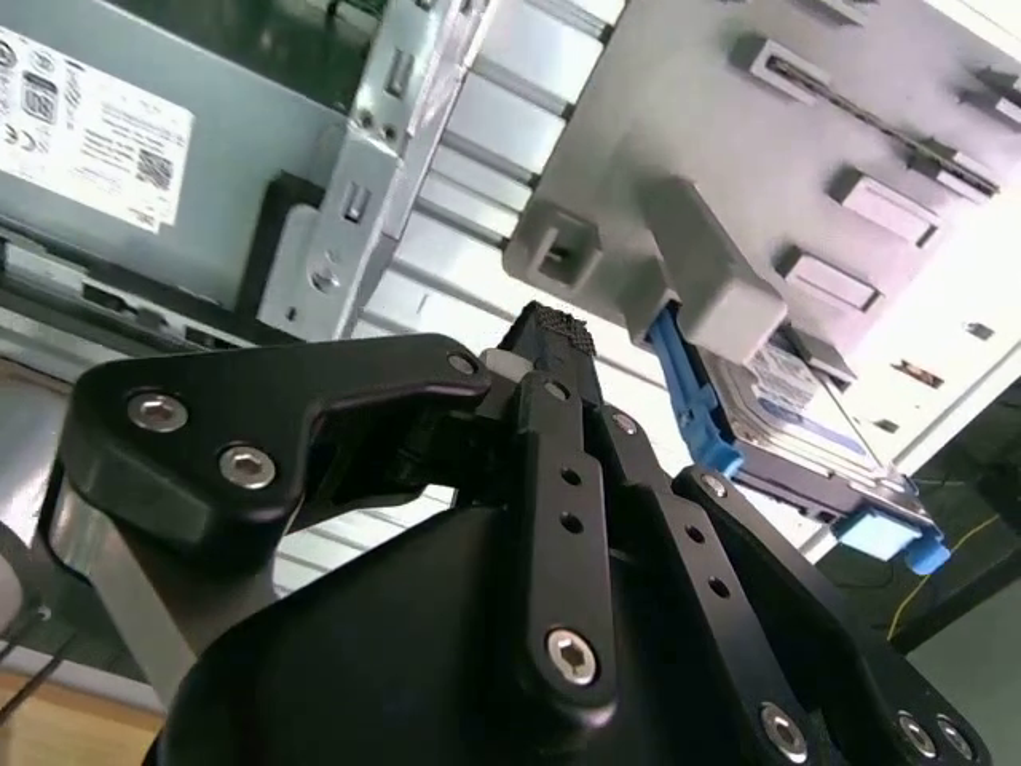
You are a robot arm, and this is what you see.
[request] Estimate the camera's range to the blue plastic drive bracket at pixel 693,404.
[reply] 26.7 centimeters
